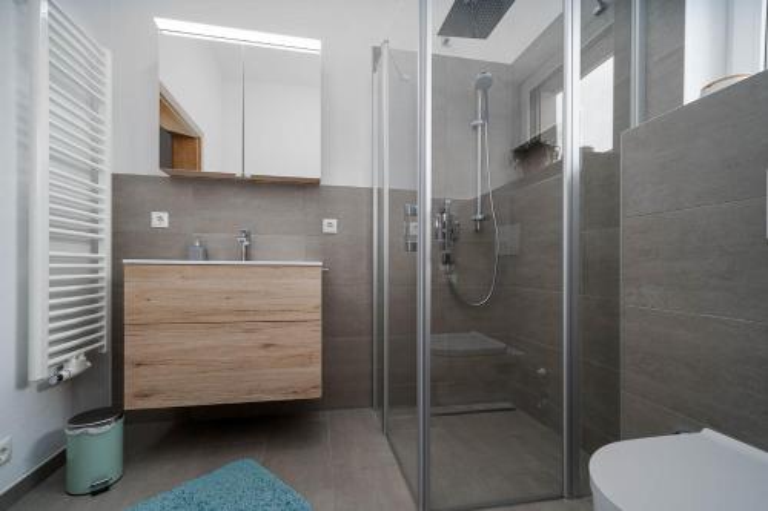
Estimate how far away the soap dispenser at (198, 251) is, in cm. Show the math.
Edges: (197, 238), (197, 261)
Actual span ~ 11.8 cm
Span in pixels = 261 - 238 = 23 px
Focal length ~ 360 px
Depth = focal length * actual span / span in pixels = 360 * 11.8 / 23 = 184.7 cm
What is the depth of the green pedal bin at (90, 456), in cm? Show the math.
Edges: (95, 408), (95, 494)
Actual span ~ 32.6 cm
Span in pixels = 494 - 408 = 86 px
Depth = focal length * actual span / span in pixels = 360 * 32.6 / 86 = 136.5 cm
